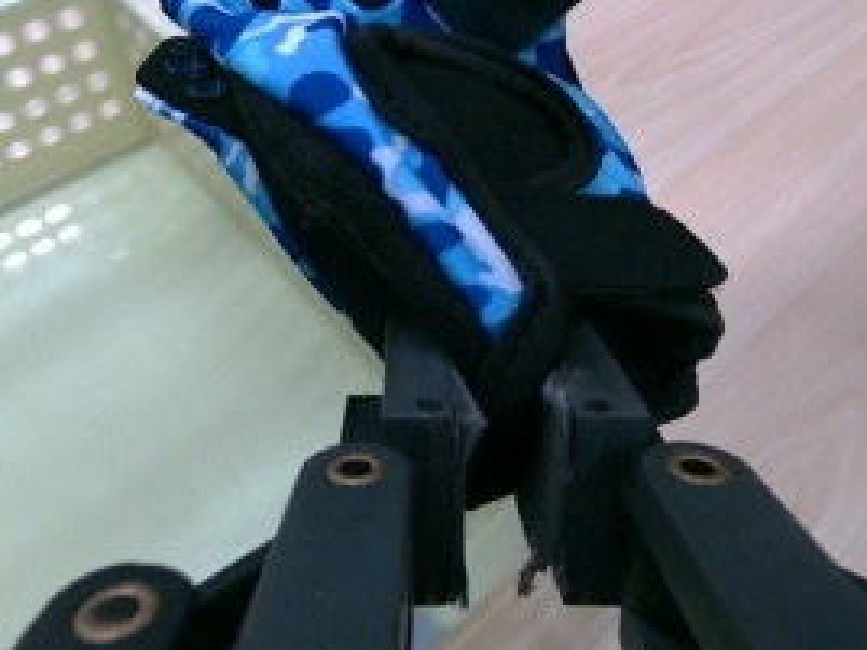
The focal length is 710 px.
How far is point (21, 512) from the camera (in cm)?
24.7
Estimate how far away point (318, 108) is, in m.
0.08
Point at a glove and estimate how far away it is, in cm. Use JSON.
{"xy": [435, 173], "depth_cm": 8.7}
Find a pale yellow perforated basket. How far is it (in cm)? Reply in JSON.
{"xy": [53, 370], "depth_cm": 28.0}
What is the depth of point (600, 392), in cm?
7.5
